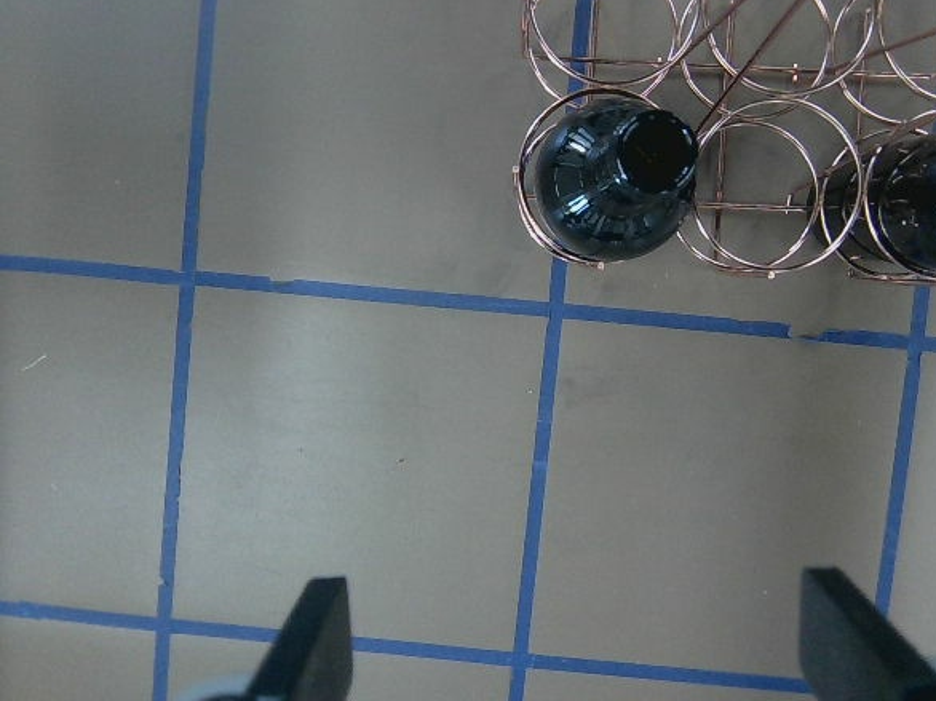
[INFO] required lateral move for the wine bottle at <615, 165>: Right
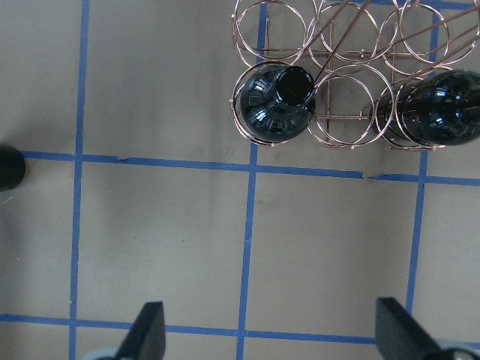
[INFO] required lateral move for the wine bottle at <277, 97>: Right
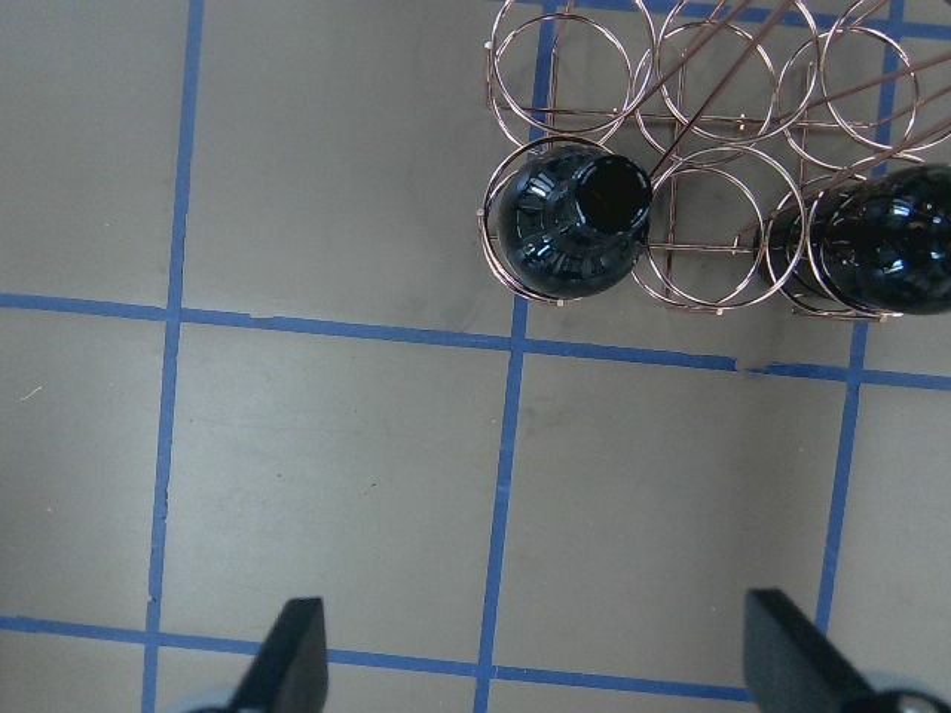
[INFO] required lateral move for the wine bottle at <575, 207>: Right
